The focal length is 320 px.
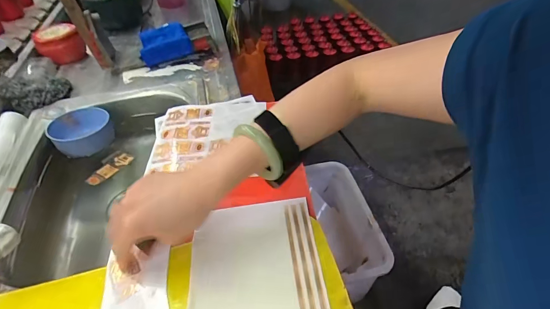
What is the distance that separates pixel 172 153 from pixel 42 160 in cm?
24.9

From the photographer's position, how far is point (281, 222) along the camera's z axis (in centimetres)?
44.3

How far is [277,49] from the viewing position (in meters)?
2.023

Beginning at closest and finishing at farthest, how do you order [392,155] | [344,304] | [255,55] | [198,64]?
[344,304] → [198,64] → [255,55] → [392,155]

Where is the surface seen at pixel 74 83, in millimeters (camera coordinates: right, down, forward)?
(-471, -169, 801)

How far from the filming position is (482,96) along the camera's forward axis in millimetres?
229

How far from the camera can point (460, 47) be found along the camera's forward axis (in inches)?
9.45

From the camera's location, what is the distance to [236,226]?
0.430 meters

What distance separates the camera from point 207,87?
75.4 centimetres

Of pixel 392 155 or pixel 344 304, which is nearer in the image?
pixel 344 304

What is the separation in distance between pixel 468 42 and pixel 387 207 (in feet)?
3.501

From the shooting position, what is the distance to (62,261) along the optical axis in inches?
22.34

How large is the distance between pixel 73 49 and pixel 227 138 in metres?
0.557

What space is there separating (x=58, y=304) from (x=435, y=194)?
1.232 metres

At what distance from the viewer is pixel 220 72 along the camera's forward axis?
0.779 metres

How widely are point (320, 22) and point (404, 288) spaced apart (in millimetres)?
1950

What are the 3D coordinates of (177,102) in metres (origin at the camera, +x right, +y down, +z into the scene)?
(-0.216, -0.117, 0.740)

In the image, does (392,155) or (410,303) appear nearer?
(410,303)

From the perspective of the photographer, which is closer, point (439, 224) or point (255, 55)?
point (255, 55)

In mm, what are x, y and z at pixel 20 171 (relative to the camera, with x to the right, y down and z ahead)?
(-422, 29, 568)

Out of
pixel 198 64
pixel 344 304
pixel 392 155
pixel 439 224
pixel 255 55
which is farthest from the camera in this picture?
pixel 392 155

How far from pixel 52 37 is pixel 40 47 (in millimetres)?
44

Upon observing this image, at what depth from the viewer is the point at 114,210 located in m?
0.384
